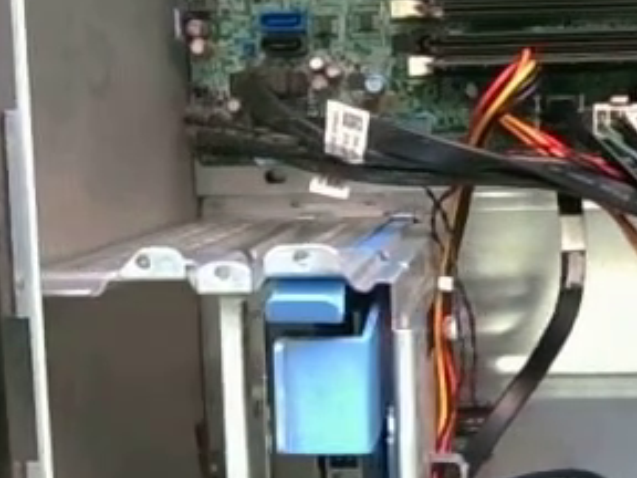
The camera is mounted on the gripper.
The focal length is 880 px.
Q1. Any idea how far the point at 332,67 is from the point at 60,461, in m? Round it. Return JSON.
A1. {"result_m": 0.16}

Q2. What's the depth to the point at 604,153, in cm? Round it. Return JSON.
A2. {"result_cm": 26}

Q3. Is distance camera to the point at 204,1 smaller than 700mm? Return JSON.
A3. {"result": true}

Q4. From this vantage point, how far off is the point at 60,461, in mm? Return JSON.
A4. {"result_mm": 255}

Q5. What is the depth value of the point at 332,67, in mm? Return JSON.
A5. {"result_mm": 322}

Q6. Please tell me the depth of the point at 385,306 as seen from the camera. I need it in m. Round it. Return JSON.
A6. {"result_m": 0.21}

